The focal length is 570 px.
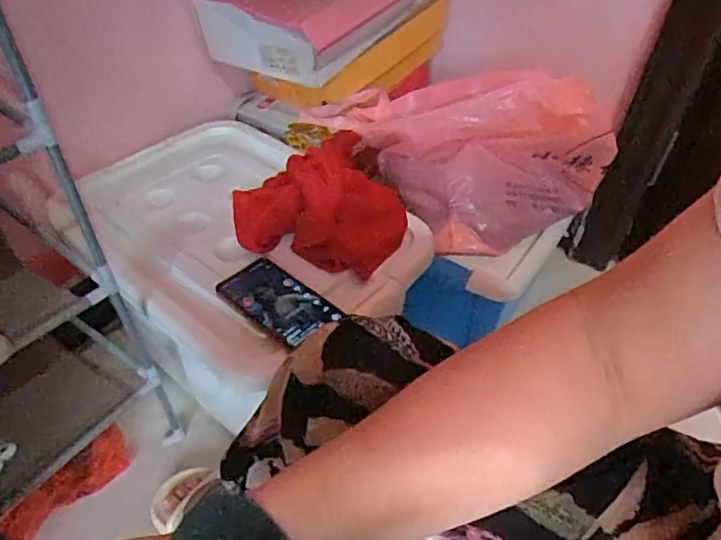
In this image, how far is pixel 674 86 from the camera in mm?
907

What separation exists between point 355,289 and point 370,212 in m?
0.108

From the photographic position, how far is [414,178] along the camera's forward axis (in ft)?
2.835

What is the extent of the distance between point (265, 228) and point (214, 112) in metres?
0.429

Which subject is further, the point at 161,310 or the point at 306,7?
the point at 306,7

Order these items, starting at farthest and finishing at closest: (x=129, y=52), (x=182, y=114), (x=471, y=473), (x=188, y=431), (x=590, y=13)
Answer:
1. (x=590, y=13)
2. (x=182, y=114)
3. (x=129, y=52)
4. (x=188, y=431)
5. (x=471, y=473)

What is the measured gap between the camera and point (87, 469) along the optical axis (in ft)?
2.488

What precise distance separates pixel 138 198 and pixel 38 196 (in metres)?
0.308

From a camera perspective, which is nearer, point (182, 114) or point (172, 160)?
point (172, 160)

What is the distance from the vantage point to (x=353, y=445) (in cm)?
28.3

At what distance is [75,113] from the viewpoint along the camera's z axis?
39.60 inches

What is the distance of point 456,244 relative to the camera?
839 mm

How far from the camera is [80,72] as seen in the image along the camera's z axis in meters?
0.958

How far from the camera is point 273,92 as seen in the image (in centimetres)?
101.3

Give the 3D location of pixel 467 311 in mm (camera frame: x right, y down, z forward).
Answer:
(156, 61, 831)

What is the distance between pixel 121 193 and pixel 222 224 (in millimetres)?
148

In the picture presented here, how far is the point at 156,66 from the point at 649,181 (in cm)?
89.0

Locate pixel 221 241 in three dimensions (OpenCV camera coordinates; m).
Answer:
(-0.178, -0.037, 0.733)

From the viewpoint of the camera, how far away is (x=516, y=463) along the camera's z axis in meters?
0.282

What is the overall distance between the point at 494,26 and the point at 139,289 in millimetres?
871

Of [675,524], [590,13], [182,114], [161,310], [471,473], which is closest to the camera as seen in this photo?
[471,473]

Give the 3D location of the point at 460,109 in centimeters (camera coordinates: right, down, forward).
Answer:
(13.6, -21.9, 78.1)

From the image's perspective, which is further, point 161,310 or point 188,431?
point 188,431
